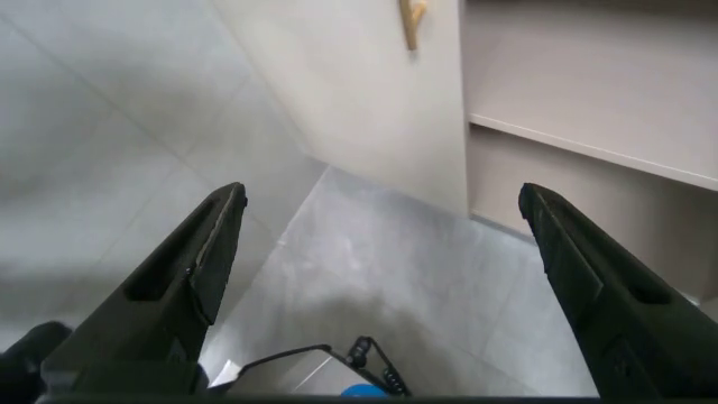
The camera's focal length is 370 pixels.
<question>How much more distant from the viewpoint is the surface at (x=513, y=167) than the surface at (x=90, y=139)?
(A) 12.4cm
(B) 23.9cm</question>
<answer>B</answer>
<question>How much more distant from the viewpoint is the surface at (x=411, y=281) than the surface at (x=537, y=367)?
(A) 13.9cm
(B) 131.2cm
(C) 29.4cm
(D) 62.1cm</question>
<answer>A</answer>
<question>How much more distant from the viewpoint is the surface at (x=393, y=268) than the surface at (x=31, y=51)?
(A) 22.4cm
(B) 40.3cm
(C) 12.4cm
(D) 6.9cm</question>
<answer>B</answer>
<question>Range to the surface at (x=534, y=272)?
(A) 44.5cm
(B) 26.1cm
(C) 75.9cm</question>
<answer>C</answer>
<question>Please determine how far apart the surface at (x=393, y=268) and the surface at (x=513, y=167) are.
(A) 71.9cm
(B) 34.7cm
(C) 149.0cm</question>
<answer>B</answer>
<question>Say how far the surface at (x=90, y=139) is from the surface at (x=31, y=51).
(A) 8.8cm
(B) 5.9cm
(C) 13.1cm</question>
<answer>C</answer>
